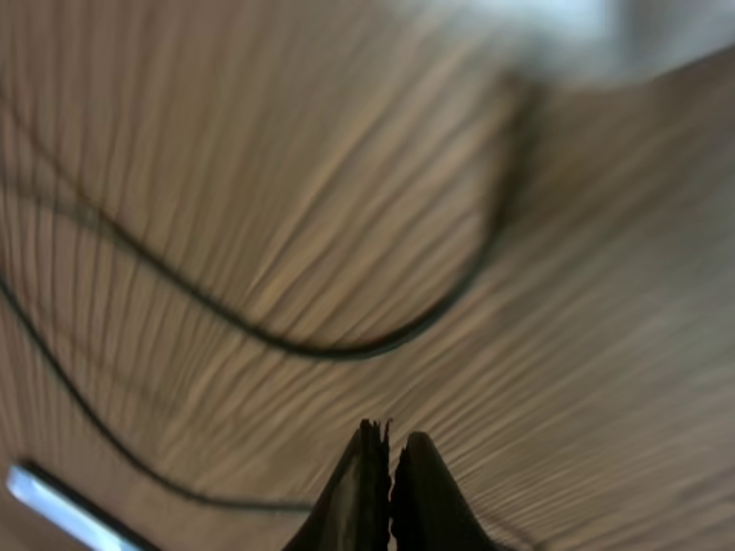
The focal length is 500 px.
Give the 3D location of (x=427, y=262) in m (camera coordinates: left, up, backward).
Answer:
(-0.019, 0.004, -0.156)

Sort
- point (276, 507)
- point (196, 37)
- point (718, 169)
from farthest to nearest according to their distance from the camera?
point (276, 507)
point (196, 37)
point (718, 169)

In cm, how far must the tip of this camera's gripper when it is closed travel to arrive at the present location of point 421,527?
3.5

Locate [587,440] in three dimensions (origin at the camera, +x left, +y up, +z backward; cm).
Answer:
(-7.9, -5.9, -17.2)

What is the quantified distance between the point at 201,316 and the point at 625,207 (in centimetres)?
16.9

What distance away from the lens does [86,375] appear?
289 mm

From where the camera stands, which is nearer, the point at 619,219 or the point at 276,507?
the point at 619,219

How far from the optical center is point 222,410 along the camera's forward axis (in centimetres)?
25.4

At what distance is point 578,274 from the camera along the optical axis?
0.454 feet

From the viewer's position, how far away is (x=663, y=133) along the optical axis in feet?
0.361

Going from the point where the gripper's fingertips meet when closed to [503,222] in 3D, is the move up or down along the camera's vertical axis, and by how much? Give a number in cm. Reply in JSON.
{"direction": "up", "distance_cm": 4.9}

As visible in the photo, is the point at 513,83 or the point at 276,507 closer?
the point at 513,83

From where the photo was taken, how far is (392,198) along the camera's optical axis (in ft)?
0.486

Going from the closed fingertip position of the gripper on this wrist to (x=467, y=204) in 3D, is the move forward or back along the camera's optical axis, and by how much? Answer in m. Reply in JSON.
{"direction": "forward", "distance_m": 0.045}

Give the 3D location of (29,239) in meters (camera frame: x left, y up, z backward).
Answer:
(0.152, 0.016, -0.234)

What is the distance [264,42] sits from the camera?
0.137 metres

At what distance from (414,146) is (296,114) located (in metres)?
0.036

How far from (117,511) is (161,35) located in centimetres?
38.3

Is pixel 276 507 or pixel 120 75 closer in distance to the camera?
pixel 120 75

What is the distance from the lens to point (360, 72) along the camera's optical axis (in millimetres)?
131

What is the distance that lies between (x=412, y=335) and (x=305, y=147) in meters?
0.074

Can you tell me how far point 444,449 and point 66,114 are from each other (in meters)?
0.190

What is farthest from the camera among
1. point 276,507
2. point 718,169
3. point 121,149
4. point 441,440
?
point 276,507

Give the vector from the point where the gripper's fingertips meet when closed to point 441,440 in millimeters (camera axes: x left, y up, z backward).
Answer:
(-24, -33, -108)

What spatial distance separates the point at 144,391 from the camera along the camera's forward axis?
0.896 feet

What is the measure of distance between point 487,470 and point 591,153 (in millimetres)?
139

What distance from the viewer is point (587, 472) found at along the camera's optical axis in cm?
18.1
